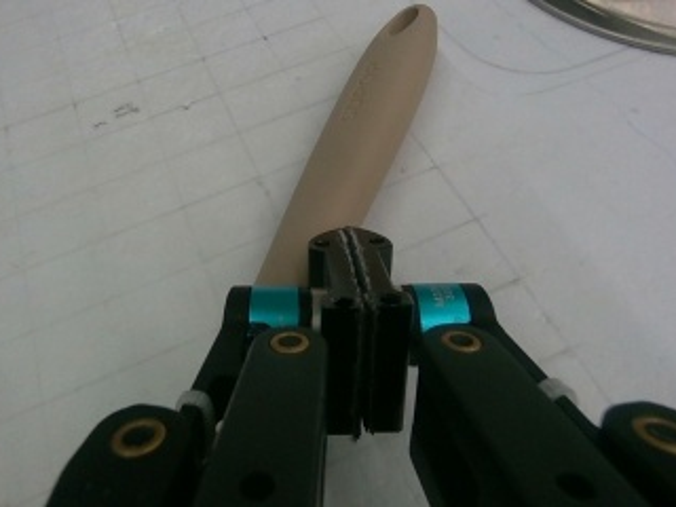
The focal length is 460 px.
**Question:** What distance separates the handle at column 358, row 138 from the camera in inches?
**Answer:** 4.1

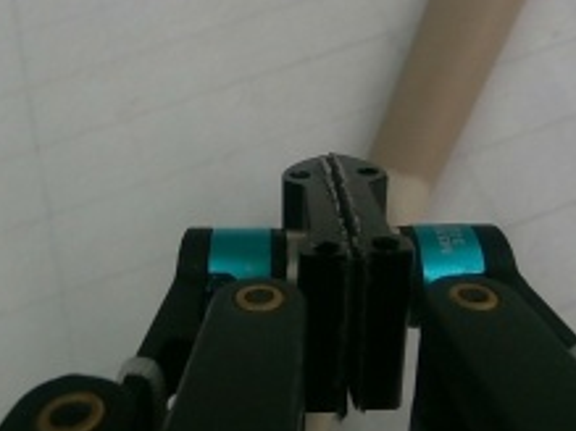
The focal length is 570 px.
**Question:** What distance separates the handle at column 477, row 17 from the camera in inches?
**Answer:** 5.4

